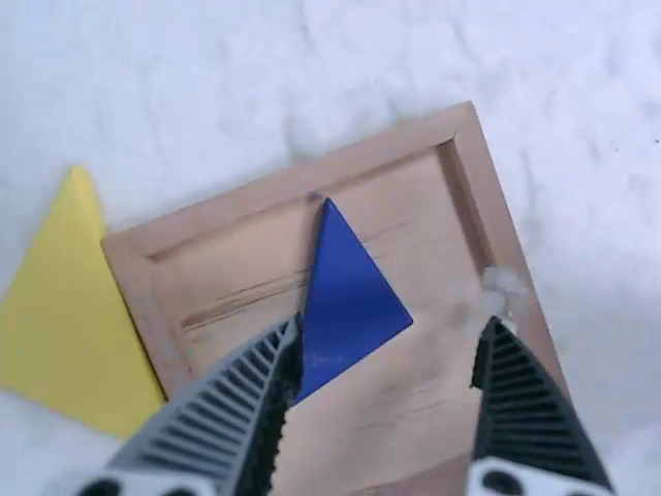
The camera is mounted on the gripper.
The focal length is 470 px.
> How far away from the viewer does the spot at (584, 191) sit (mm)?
145
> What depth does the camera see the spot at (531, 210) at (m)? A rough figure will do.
0.14
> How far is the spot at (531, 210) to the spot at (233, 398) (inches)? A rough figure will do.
4
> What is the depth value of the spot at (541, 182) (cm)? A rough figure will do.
14
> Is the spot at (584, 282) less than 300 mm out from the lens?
Yes.
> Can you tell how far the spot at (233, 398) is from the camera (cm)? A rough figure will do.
10
